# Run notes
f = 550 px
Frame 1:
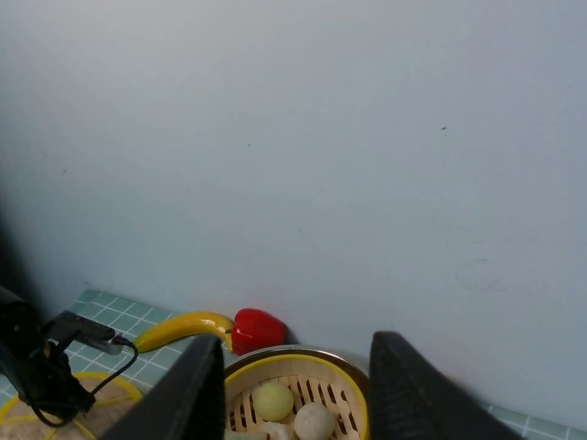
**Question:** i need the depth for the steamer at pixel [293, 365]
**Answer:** 29.6 inches

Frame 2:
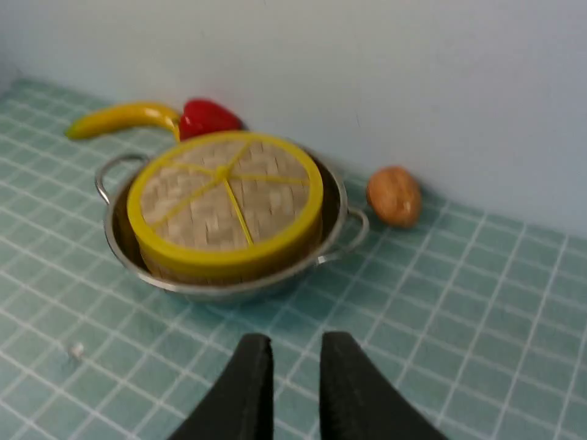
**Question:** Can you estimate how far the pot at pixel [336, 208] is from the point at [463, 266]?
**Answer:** 6.4 inches

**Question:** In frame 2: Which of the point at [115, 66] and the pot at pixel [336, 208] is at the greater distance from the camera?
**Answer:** the point at [115, 66]

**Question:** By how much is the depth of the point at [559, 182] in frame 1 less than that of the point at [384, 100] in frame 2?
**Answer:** 4.2 inches

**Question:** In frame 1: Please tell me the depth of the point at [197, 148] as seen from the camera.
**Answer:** 31.1 inches

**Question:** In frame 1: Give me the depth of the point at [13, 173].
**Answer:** 41.4 inches

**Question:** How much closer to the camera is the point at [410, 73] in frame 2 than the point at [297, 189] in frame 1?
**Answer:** 3.9 inches

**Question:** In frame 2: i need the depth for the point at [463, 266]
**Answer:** 25.7 inches

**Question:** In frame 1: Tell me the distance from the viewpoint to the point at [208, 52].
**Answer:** 27.3 inches

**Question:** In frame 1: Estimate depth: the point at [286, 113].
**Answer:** 27.0 inches

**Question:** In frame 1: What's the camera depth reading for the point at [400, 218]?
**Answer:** 27.1 inches

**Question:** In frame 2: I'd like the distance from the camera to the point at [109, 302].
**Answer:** 24.9 inches

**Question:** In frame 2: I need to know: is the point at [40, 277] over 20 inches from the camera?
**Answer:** yep

